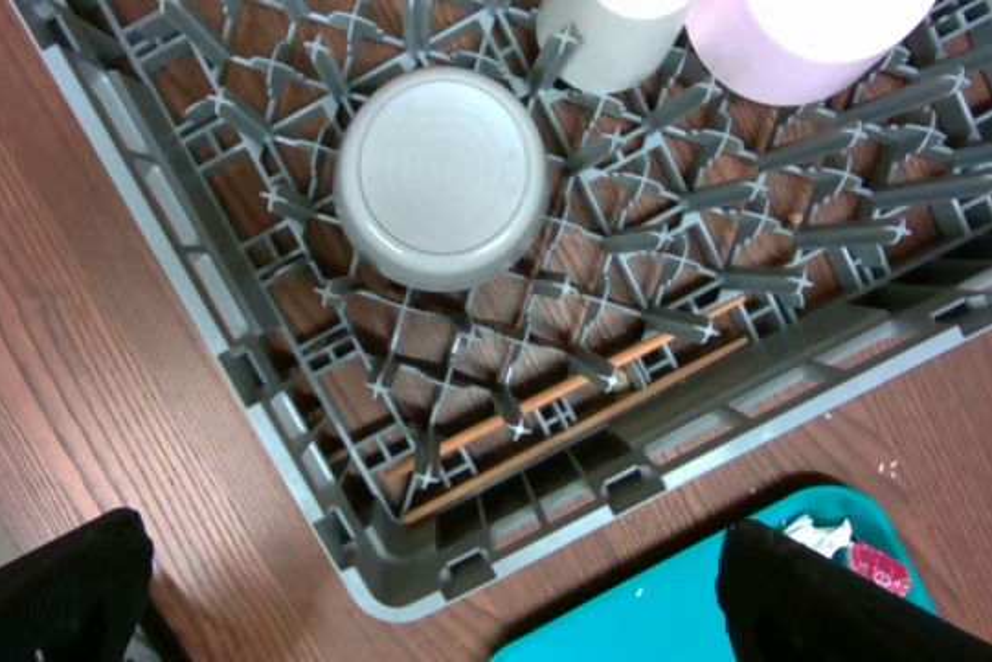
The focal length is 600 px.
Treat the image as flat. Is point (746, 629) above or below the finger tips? Below.
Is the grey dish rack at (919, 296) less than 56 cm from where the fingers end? Yes.
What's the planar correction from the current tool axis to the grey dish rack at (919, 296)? Right 26.8 cm, down 5.5 cm.
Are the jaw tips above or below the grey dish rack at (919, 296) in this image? Below.
